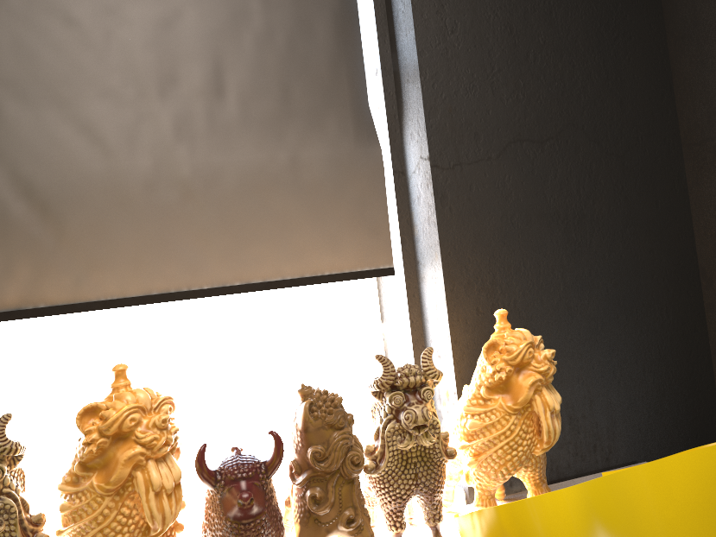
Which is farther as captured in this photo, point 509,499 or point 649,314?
point 649,314

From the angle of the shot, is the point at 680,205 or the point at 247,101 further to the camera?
the point at 680,205

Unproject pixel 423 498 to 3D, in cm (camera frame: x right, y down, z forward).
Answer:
(18, 63, 217)

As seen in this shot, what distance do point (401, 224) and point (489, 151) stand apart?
415 mm

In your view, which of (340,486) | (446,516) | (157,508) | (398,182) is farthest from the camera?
(398,182)

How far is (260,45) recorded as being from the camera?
104 inches

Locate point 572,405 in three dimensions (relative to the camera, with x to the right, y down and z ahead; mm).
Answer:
(764, 486, 2774)

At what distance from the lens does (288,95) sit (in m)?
2.67

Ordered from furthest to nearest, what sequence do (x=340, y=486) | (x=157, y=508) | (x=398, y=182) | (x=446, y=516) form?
(x=398, y=182) > (x=446, y=516) > (x=340, y=486) > (x=157, y=508)

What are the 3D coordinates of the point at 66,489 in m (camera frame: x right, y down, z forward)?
(-0.67, 0.51, 1.80)

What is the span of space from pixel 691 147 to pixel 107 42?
7.20 feet

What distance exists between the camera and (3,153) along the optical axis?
234 centimetres

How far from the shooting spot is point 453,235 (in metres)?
2.63

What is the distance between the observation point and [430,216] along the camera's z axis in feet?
8.71

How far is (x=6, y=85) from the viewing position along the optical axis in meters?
2.35

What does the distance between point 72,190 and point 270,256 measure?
68 centimetres

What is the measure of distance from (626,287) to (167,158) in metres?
1.73

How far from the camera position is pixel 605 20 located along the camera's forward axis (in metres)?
2.89

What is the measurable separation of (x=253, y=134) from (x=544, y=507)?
1.63 meters

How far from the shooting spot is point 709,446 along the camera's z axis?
1.66m

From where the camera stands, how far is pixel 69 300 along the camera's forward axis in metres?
2.41

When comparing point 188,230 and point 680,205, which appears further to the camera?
point 680,205

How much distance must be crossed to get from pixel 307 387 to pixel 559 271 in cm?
118
